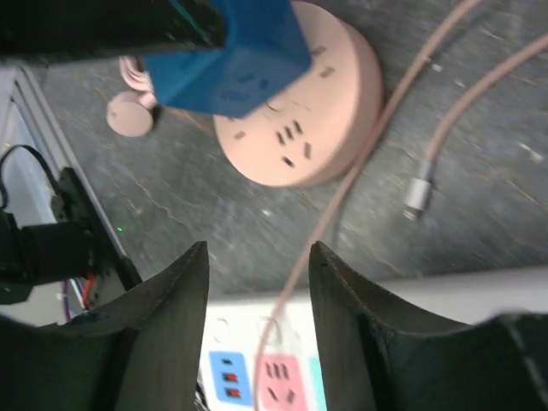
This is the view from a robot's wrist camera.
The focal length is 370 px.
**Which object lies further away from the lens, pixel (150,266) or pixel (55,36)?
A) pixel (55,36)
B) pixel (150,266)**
B)

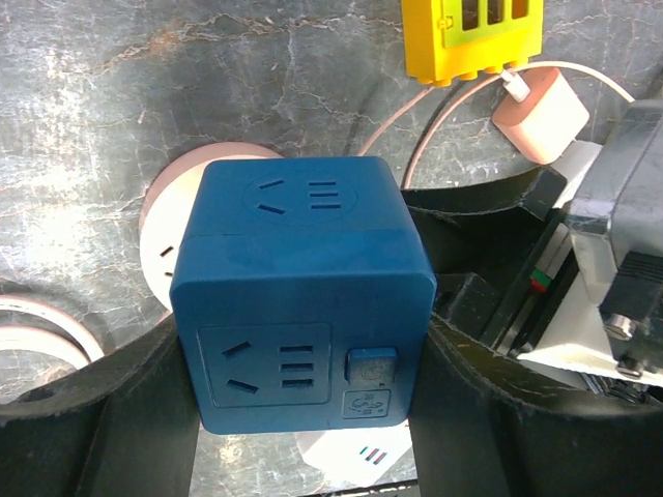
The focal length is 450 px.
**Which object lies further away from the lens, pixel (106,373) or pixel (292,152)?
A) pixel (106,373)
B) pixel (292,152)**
B)

